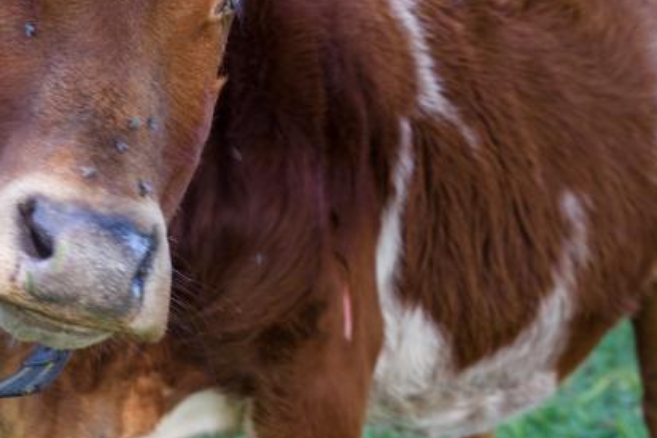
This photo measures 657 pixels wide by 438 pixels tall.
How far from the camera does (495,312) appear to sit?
2.94m

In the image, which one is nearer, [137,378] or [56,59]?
[56,59]

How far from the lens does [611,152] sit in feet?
10.5

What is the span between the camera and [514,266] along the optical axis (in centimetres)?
296

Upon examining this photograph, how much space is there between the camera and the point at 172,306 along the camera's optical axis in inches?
87.4

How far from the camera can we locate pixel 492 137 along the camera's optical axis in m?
2.86

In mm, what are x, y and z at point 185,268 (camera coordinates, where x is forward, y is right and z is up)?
(2250, -245, -85)

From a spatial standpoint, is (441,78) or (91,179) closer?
(91,179)

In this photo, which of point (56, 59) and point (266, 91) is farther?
point (266, 91)

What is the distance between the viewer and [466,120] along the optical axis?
9.18ft

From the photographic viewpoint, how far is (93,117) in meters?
1.72

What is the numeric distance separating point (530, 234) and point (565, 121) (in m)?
0.28

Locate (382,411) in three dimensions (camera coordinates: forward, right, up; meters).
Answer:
(2.93, 0.12, -0.43)

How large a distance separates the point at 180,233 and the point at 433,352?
80cm

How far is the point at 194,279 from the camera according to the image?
88.3 inches

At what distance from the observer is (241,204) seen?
7.47 feet

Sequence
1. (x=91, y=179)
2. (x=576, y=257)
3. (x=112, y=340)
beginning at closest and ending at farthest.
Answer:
1. (x=91, y=179)
2. (x=112, y=340)
3. (x=576, y=257)

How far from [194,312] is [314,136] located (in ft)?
1.29

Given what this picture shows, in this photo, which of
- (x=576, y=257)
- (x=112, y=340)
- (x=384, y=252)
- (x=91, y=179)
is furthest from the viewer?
(x=576, y=257)

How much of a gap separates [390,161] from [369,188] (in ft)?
0.36

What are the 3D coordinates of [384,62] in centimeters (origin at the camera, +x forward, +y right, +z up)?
(258, 11, 30)

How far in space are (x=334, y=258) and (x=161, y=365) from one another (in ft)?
1.21

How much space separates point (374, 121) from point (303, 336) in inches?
18.1
